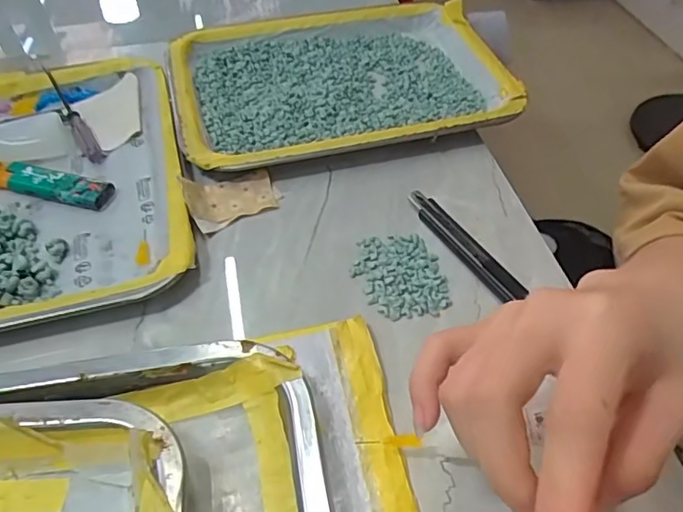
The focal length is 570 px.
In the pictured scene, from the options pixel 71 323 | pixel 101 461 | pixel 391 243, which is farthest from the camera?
pixel 391 243

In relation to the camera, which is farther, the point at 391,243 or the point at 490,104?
the point at 490,104

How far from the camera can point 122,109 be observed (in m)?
0.468

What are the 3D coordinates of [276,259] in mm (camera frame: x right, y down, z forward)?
(-41, 2, 366)

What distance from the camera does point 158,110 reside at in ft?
1.500

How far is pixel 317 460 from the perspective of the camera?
9.89 inches

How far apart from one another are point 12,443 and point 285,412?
12.0 cm

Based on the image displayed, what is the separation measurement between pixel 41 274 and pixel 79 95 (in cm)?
21.6

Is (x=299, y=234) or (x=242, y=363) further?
(x=299, y=234)

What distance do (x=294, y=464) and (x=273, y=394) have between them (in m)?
0.038

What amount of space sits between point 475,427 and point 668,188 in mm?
262

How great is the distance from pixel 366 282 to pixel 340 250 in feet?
0.110

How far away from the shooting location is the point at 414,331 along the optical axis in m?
0.325

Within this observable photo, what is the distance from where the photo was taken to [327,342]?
0.312 meters

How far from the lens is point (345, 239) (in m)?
0.373

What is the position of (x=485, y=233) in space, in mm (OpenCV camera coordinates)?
(94, -15, 374)

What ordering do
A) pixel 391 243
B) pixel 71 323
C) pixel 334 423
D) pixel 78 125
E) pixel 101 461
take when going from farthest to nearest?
1. pixel 78 125
2. pixel 391 243
3. pixel 71 323
4. pixel 334 423
5. pixel 101 461

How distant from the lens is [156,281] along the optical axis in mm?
329

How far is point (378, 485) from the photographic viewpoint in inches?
10.32

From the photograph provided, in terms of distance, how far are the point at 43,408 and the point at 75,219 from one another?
17.2 centimetres

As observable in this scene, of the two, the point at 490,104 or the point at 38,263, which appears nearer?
the point at 38,263

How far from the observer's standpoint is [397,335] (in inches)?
12.67

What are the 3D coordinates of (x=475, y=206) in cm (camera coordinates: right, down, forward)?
(9.2, -3.4, 39.4)
